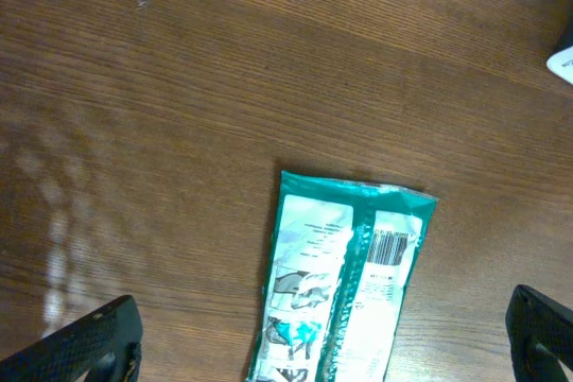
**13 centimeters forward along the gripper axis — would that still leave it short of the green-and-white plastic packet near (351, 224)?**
yes

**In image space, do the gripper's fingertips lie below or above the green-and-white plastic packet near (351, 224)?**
below

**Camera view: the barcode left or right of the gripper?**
right

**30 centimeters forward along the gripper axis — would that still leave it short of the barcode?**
no

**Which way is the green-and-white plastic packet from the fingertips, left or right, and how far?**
right by 3.0 centimeters

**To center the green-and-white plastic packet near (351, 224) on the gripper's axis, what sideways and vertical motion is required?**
right by 3.0 centimeters, then down by 8.3 centimeters

